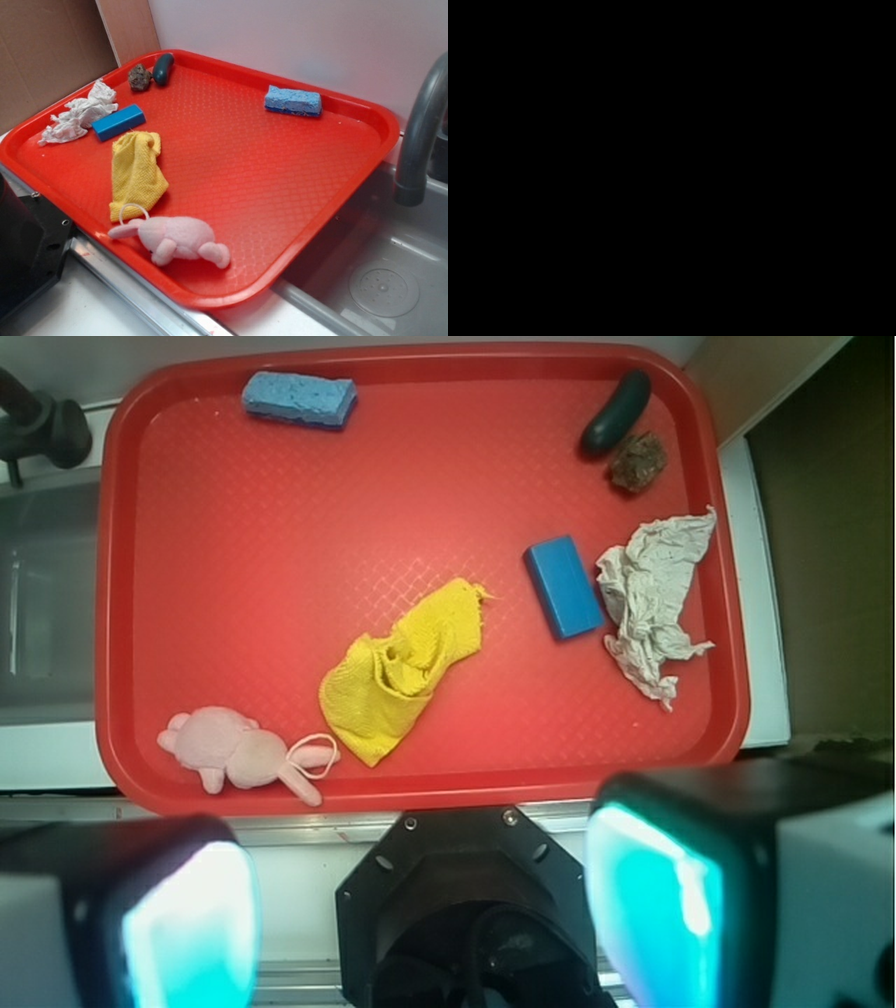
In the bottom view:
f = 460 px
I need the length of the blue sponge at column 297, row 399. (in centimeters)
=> Roughly 7.6 centimeters.
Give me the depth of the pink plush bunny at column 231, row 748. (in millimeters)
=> The camera is 275 millimeters from the pink plush bunny at column 231, row 748.
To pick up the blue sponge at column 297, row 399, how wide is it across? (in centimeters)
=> I'd estimate 3.1 centimeters.
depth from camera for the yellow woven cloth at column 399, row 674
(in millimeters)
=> 285 millimeters, roughly.
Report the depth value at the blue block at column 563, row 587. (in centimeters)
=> About 29.9 centimeters.
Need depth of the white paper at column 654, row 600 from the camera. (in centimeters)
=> It's roughly 29.8 centimeters from the lens.
